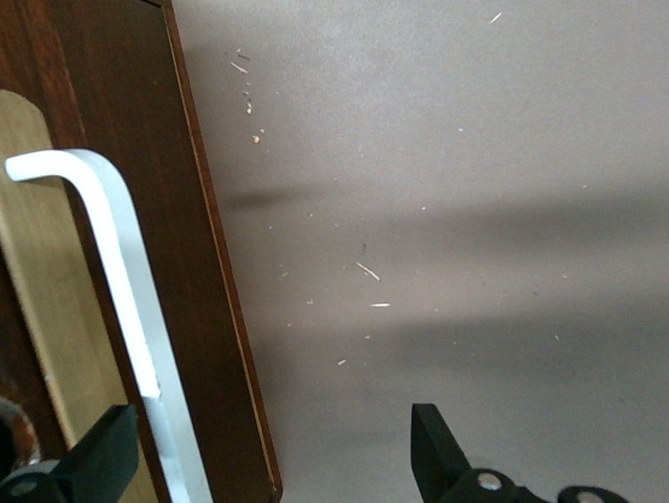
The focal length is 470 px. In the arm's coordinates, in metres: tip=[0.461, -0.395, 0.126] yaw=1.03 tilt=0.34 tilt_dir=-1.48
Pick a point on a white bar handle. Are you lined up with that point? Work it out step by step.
White bar handle: pixel (114, 265)
Going straight down, the gripper lands at: (347, 286)
Gap right in the picture ≈ -0.051 m
Gap up in the picture ≈ 0.057 m
Picture right, in the arm's axes = (cos(yaw), sin(yaw)) = (cos(1.03), sin(1.03)) = (0.515, 0.857)
Picture up, in the arm's axes = (-sin(yaw), cos(yaw)) = (-0.857, 0.515)
Move = gap right * picture right + gap up * picture up = -0.051 * (0.515, 0.857) + 0.057 * (-0.857, 0.515) = (-0.075, -0.014) m
New position = tip + move = (0.461, -0.395) + (-0.075, -0.014) = (0.386, -0.409) m
Distance to move = sqrt((-0.075)^2 + (-0.014)^2) = 0.076 m
Lined up (within 0.02 m)? 0.076 >= 0.02, so no
